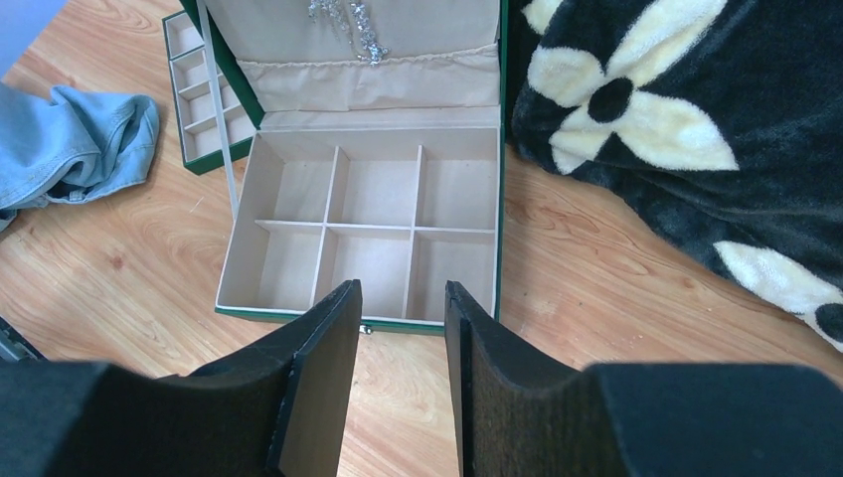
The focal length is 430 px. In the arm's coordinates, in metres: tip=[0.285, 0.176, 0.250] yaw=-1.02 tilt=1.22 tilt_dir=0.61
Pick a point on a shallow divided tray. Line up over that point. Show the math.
Shallow divided tray: pixel (370, 203)
Spot straight below the gripper: (454, 351)
Offset right in the picture ≈ -0.076 m
Offset up in the picture ≈ 0.138 m
Picture right, in the arm's axes = (cos(yaw), sin(yaw)) = (cos(-1.02), sin(-1.02)) = (0.523, -0.852)
Picture up, in the arm's axes = (-sin(yaw), cos(yaw)) = (0.852, 0.523)
Move = offset right × picture right + offset up × picture up = -0.076 × (0.523, -0.852) + 0.138 × (0.852, 0.523) = (0.078, 0.137) m
New position = tip + move = (0.285, 0.176) + (0.078, 0.137) = (0.363, 0.313) m
Distance to move = √(0.078² + 0.137²) = 0.158 m
Already lined up (within 0.02 m)? 0.158 ≥ 0.02, so no
